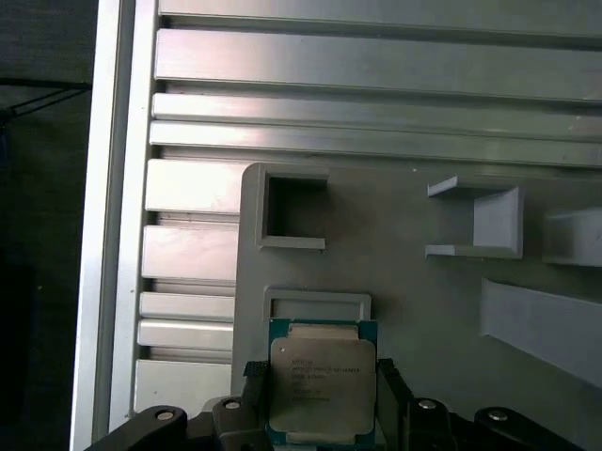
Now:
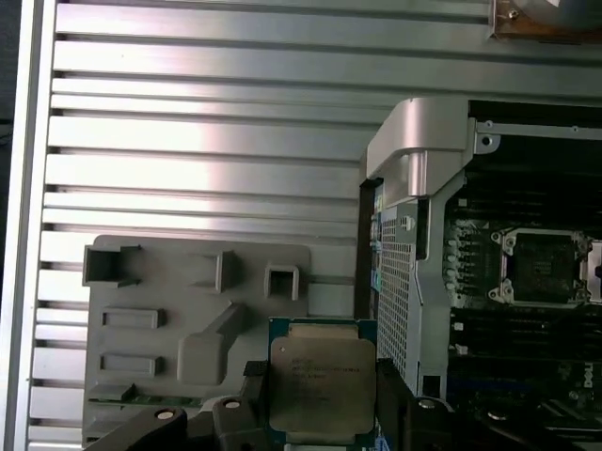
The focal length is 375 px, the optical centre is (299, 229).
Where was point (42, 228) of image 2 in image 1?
[148, 155]
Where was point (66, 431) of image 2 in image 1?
out of view
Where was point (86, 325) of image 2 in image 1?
[224, 322]
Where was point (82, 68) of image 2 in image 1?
out of view
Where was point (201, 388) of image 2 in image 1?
hidden
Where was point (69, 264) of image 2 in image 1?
[193, 217]
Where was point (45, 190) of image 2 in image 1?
[153, 90]
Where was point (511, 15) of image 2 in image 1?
out of view
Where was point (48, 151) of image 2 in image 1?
[158, 25]
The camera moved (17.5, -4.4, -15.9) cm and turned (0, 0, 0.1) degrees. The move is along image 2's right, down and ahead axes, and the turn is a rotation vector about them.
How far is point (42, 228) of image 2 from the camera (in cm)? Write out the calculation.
In image 1: (148, 155)
Lens distortion: small
Without the rotation = (148, 155) rotated by (0, 0, -0.1) degrees = (148, 155)
Parallax in x = 148 - 42 = 106 px
Pixels from centre = 148 - 299 = -151 px
Depth = (focal length · move right - pixels from centre · move ahead) / parallax = (375 · 17.5 - (-151) · (-15.9)) / 106 = (6562.5 - 2400.9) / 106 = 4161.6 / 106 = 39.3 cm
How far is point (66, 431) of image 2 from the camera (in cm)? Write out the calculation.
In image 1: out of view, so can't triangulate
Estimated depth ≈ 37.6 cm
